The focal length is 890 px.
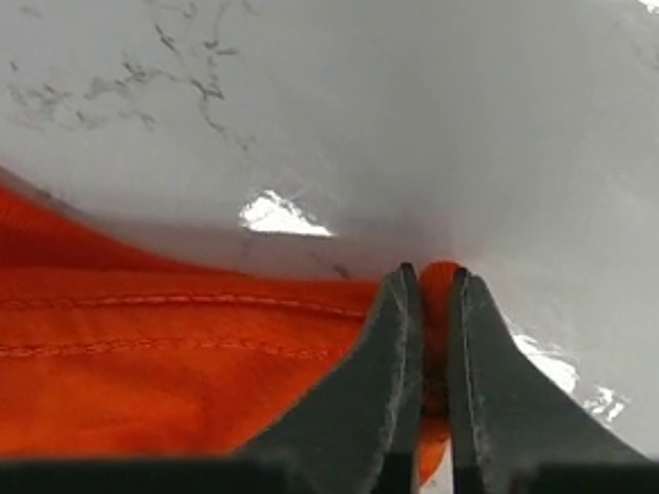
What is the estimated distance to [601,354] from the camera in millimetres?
165

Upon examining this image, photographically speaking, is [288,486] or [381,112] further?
[381,112]

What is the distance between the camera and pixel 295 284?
0.547 feet

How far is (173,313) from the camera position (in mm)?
166

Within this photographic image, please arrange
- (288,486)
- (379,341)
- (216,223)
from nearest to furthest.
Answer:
(288,486) → (379,341) → (216,223)

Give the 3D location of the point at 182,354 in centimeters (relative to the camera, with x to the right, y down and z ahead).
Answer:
(-2.6, 1.9, 16.7)

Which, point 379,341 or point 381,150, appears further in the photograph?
point 381,150

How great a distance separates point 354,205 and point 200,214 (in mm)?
28

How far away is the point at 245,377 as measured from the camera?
167 millimetres

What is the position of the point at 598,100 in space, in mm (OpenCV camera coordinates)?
(46, -25, 144)

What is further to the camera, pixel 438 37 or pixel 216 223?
pixel 216 223

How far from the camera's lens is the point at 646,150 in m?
0.147

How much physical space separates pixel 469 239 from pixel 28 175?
80 millimetres

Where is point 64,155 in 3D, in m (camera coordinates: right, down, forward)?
(-0.046, -0.017, 0.163)

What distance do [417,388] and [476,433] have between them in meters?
0.014

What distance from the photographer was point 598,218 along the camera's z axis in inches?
6.03

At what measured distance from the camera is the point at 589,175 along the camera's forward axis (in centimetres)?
15.0

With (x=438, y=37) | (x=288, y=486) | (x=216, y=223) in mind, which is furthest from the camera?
(x=216, y=223)

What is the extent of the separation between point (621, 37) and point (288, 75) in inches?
2.21

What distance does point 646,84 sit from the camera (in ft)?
0.466

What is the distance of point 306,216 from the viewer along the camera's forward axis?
0.530 ft

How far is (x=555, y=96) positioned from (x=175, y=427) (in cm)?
9.2

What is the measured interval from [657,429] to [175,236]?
0.100 metres
